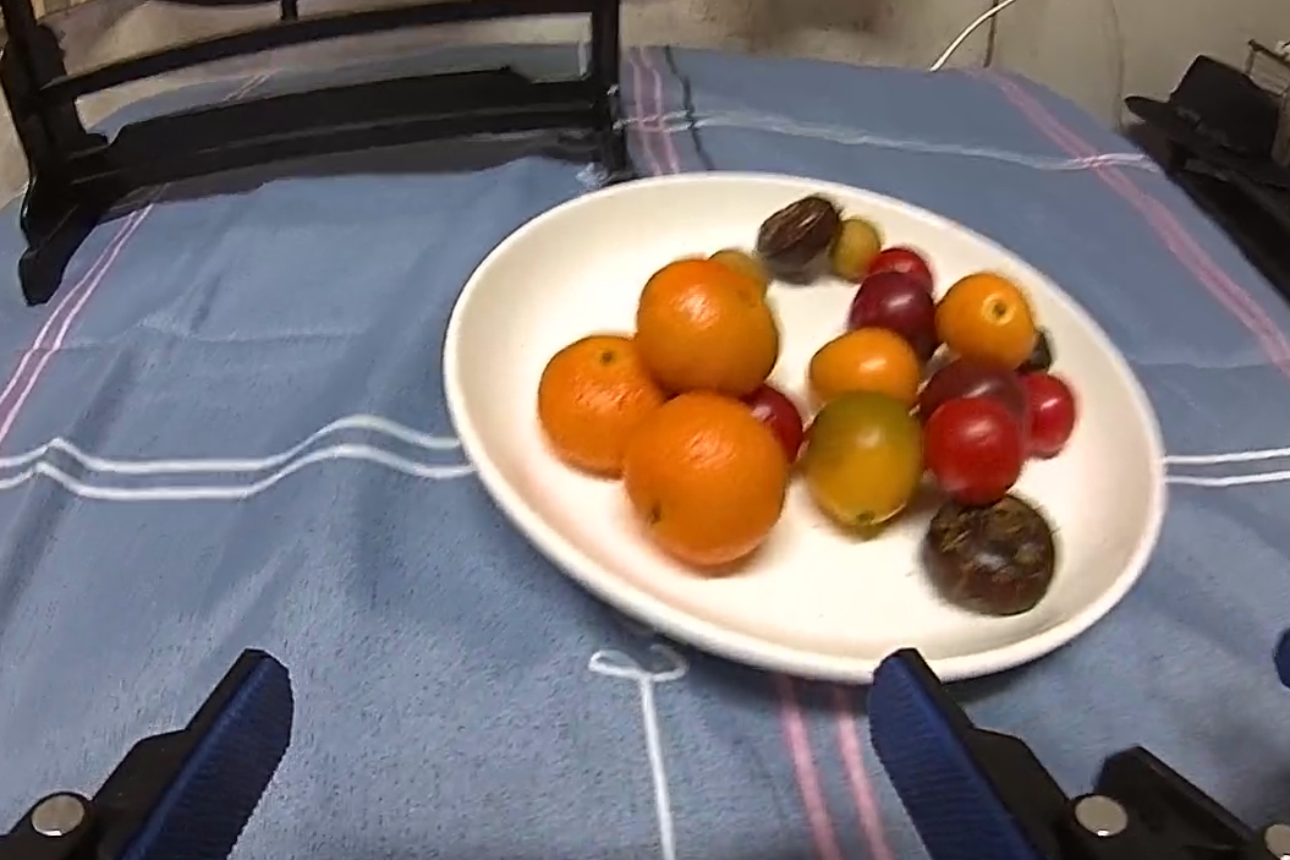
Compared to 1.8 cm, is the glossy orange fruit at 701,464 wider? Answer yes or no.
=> yes
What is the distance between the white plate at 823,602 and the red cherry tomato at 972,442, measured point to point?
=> 6.1 cm
